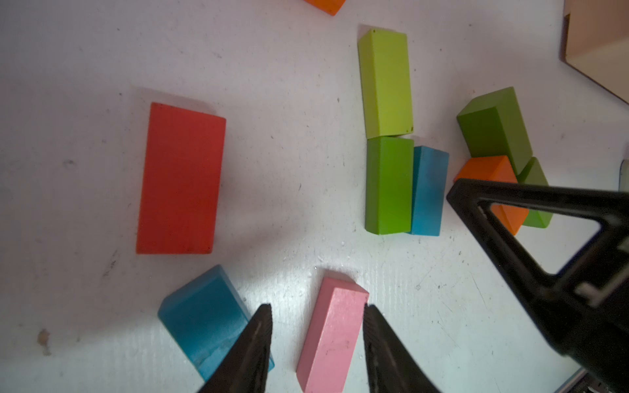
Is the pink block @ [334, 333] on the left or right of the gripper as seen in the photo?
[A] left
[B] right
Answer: [B]
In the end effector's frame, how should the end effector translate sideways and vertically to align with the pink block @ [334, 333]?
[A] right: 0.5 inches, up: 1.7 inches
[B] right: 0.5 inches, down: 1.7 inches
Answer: [B]
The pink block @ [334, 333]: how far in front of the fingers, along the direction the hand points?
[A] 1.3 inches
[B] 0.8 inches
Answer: [B]
